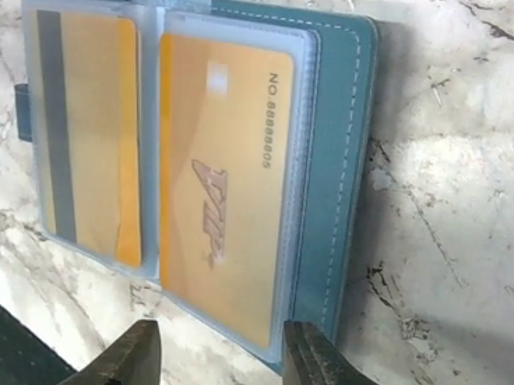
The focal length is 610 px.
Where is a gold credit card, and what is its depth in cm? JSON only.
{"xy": [222, 78], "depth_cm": 16.4}
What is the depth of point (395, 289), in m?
0.160
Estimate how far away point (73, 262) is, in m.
0.281
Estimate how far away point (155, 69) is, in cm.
18.3
